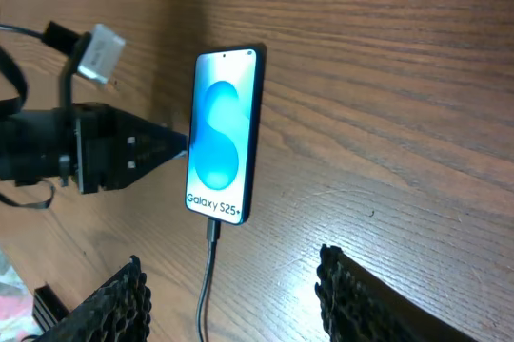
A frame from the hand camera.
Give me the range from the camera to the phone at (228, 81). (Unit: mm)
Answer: approximately 276 mm
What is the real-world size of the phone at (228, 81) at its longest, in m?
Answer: approximately 0.157 m
